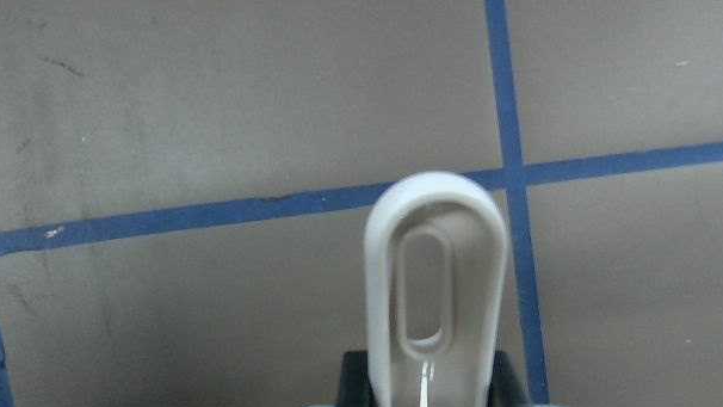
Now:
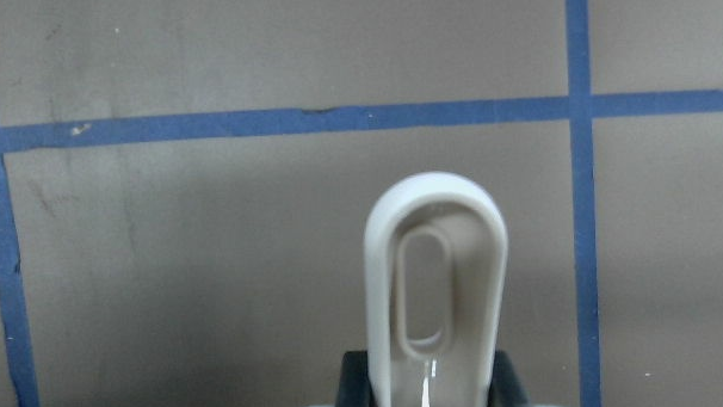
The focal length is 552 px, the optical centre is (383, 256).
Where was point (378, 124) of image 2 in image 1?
[331, 207]
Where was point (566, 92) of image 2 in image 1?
[500, 165]
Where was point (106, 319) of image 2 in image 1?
[89, 405]
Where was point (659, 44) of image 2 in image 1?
[581, 115]
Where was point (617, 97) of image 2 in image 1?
[547, 166]
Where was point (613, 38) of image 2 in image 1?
[540, 113]
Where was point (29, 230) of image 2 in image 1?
[11, 329]
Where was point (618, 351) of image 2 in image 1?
[565, 396]
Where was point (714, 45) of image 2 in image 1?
[631, 113]
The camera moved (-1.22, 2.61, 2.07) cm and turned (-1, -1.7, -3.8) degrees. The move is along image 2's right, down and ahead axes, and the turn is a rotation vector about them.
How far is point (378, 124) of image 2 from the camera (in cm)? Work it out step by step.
Same point in image 1: (331, 207)
Lens distortion: small
Corrected for the turn = (331, 207) rotated by (1, 1.7, 3.8) degrees = (351, 195)
Shift in y = 195 - 124 = 71 px
Pixels from centre = 195 - 256 = -61 px
Depth = (focal length × move down - pixels from centre × move ahead) / shift = (552 × 2.61 - (-61) × 2.07) / 71 = (1440.72 - (-126.27)) / 71 = 1566.99 / 71 = 22.1 cm
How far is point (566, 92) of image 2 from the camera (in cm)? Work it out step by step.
Same point in image 1: (500, 165)
Lens distortion: small
Corrected for the turn = (500, 165) rotated by (1, 1.7, 3.8) degrees = (524, 163)
Shift in y = 163 - 92 = 71 px
Pixels from centre = 163 - 256 = -93 px
Depth = (focal length × move down - pixels from centre × move ahead) / shift = (552 × 2.61 - (-93) × 2.07) / 71 = (1440.72 - (-192.51)) / 71 = 1633.23 / 71 = 23.0 cm
